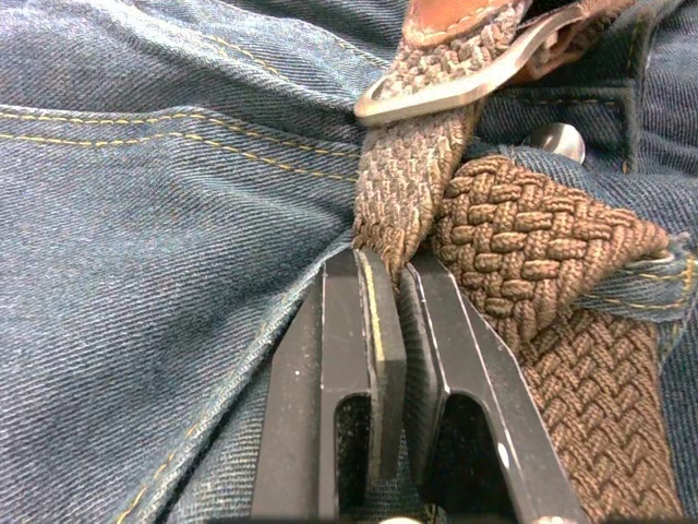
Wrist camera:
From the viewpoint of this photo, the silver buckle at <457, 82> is 8 centimetres away.
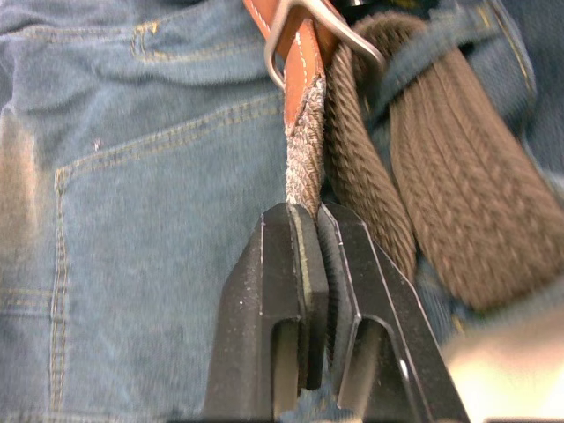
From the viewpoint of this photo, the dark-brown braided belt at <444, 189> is 9 centimetres away.
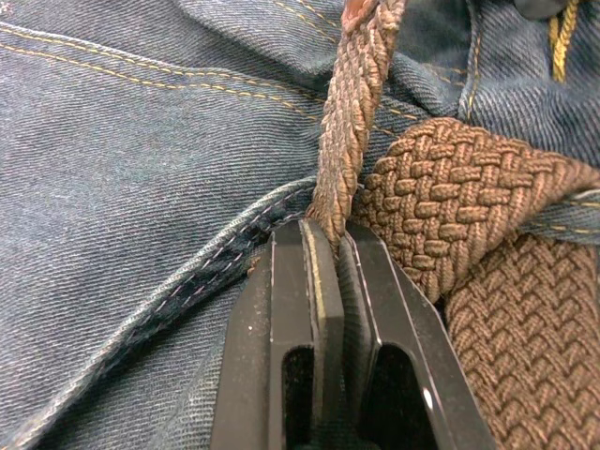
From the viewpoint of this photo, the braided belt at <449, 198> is 8 centimetres away.
